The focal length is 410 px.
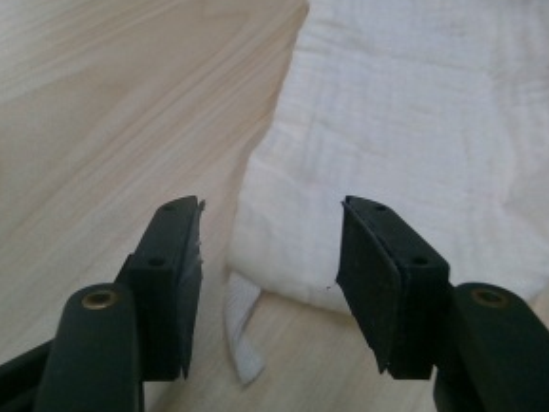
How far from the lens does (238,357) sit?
13.0 cm

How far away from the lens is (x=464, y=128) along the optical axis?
21.2 cm

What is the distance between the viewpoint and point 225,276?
0.463ft

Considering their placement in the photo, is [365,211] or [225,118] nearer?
[365,211]

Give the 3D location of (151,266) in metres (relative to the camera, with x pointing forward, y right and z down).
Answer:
(0.071, -0.022, 0.011)

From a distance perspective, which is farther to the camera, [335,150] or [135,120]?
[335,150]

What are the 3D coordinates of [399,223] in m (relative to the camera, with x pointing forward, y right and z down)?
(0.091, 0.026, 0.004)

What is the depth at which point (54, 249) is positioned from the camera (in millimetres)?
128

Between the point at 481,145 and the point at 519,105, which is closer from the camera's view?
the point at 481,145

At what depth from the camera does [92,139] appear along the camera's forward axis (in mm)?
152

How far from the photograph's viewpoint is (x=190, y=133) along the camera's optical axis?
16.6 centimetres

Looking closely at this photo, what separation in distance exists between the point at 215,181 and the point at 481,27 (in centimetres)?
20.7

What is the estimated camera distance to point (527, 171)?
209 mm

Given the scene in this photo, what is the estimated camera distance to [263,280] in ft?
0.474

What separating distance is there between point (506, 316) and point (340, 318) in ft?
0.271

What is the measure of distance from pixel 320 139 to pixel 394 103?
0.050 metres

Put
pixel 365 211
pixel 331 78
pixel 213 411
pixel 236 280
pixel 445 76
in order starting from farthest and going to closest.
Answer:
1. pixel 445 76
2. pixel 331 78
3. pixel 236 280
4. pixel 213 411
5. pixel 365 211

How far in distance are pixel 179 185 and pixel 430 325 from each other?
0.103 metres

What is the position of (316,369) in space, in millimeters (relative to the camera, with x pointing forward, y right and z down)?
(135, 13, 53)

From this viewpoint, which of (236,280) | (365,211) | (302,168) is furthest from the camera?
(302,168)

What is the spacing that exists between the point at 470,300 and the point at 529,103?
208 millimetres

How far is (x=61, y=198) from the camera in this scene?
0.137 metres
